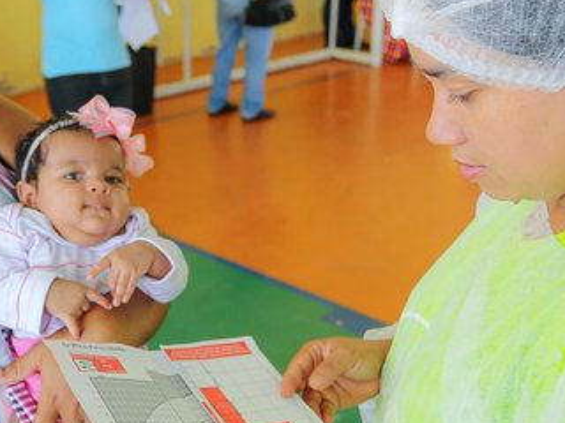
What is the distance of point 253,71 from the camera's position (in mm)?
6816

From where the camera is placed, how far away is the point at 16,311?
4.12 ft

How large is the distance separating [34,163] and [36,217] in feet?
0.44

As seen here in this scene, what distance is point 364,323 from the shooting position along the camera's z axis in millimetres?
3729

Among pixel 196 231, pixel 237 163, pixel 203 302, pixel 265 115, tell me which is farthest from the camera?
pixel 265 115

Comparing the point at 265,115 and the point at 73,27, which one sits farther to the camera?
the point at 265,115

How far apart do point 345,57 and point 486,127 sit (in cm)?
851

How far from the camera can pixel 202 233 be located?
4635 mm

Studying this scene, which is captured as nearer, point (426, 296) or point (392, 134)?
point (426, 296)

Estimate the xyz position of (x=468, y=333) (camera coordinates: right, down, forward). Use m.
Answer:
(0.23, 0.15, 1.06)

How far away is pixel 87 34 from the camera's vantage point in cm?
500

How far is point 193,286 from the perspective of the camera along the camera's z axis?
401 centimetres

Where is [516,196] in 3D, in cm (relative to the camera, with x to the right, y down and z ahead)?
(27, -2, 100)

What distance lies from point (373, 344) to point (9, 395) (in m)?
0.62

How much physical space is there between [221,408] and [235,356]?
0.19m

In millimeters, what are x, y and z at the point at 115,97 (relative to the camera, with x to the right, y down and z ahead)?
(-1097, -745, 5295)

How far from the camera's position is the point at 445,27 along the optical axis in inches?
36.9

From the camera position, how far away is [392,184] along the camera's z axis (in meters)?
5.47

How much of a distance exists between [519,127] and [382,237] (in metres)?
3.75

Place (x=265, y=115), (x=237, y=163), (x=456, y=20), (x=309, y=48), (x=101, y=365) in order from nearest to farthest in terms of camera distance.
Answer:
(x=456, y=20)
(x=101, y=365)
(x=237, y=163)
(x=265, y=115)
(x=309, y=48)

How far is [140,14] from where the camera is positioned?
552 cm

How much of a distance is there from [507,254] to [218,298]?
2.88 meters

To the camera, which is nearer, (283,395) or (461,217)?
(283,395)
